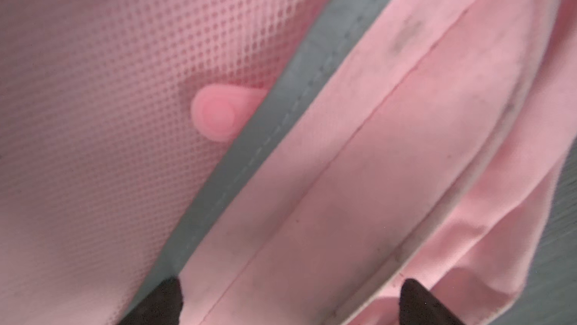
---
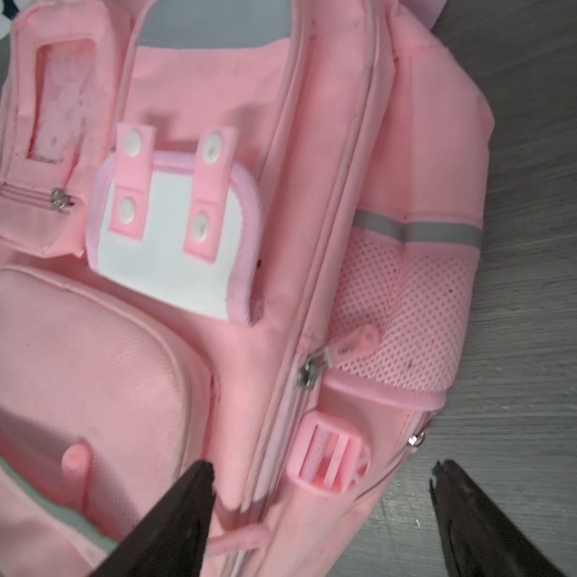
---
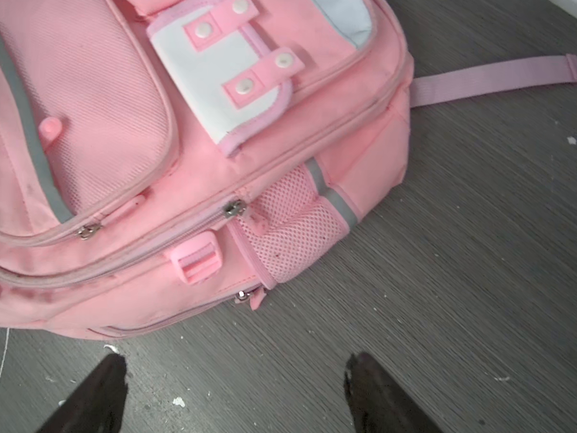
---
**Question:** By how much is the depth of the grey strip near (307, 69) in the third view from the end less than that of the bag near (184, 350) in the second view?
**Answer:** 0.085 metres.

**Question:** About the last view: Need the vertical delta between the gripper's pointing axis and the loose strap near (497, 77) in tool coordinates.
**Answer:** 0.034 metres up.

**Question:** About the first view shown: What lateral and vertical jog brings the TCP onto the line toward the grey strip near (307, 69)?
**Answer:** 0.006 metres right, 0.077 metres up.

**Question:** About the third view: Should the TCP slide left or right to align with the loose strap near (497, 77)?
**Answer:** Right.

